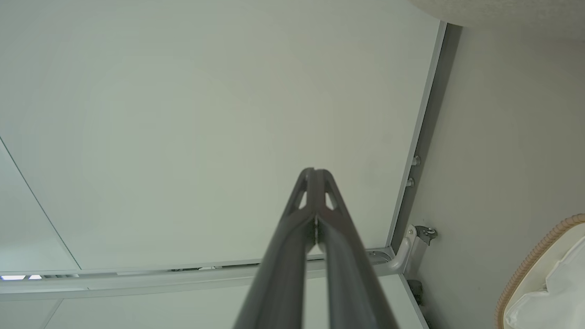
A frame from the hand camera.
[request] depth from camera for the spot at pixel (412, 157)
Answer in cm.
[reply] about 84.5 centimeters
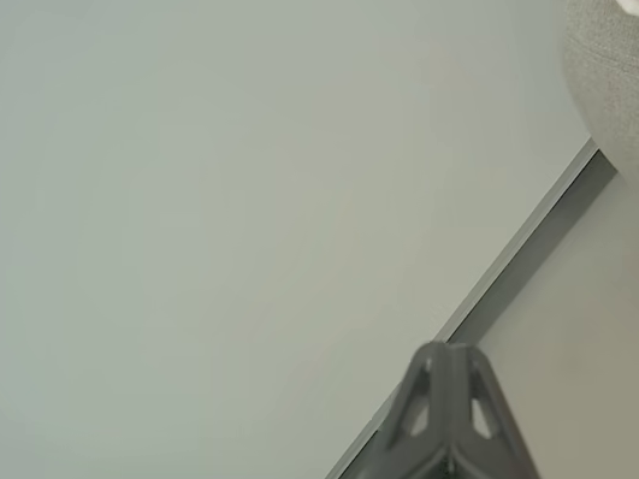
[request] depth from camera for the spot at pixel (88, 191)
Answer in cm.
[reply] about 73.4 centimeters
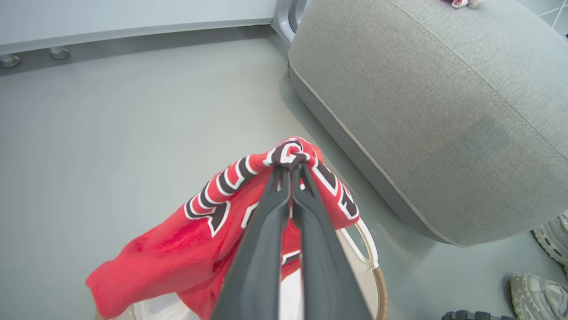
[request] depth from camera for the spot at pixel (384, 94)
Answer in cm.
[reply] about 37.2 centimeters
